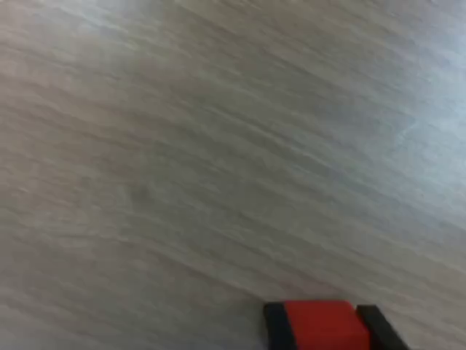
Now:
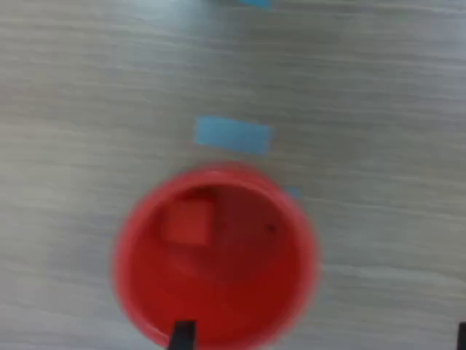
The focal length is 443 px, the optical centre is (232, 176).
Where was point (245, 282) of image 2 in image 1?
out of view
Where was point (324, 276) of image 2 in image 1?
out of view
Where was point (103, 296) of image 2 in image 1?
out of view
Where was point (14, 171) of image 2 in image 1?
out of view
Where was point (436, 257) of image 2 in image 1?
out of view
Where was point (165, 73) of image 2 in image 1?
out of view
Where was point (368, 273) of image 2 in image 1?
out of view
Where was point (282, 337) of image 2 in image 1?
out of view
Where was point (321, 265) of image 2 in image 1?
out of view
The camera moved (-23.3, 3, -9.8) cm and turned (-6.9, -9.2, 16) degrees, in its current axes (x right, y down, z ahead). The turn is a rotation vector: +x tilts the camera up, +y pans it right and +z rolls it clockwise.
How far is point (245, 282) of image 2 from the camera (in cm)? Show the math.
In image 1: out of view, so can't triangulate
Depth by eye ~ 27.6 cm
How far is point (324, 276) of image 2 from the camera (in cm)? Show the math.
In image 1: out of view, so can't triangulate
Depth by eye ~ 28.6 cm
